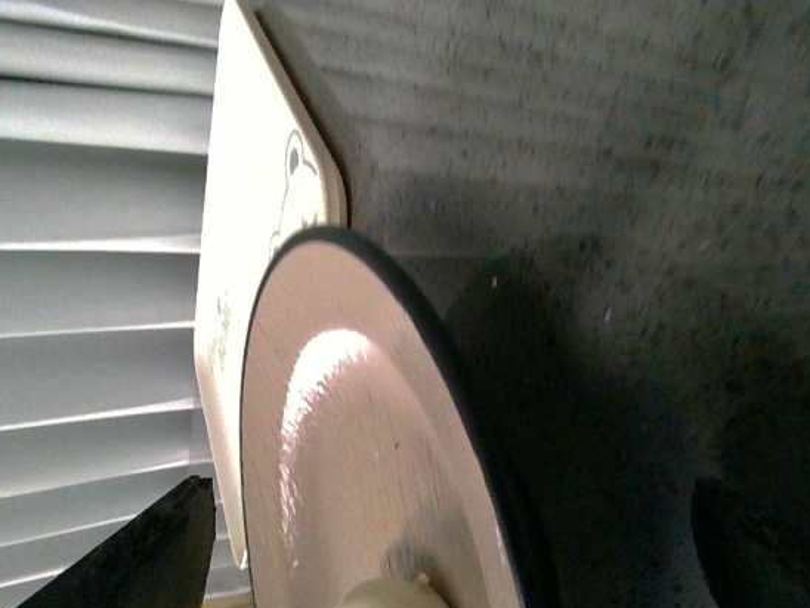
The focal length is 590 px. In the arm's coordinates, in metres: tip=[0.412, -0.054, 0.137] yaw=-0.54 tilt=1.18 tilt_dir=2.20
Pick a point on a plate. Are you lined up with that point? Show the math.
Plate: pixel (376, 480)
Where the gripper would land if lowered straight down: (482, 487)
Gap right in the image ≈ -0.102 m
Gap up in the image ≈ -0.036 m
Image right, in the arm's axes = (cos(yaw), sin(yaw)) = (cos(-0.54), sin(-0.54)) = (0.858, -0.514)
Image up, in the arm's axes = (-sin(yaw), cos(yaw)) = (0.514, 0.858)
Move = gap right × image right + gap up × image up = -0.102 × (0.858, -0.514) + (-0.036) × (0.514, 0.858) = (-0.106, 0.022) m
Goal = tip + move = (0.412, -0.054) + (-0.106, 0.022) = (0.306, -0.032) m
Length of the move = √((-0.106)² + 0.022²) = 0.108 m
Lined up (within 0.02 m)? 0.108 ≥ 0.02, so no
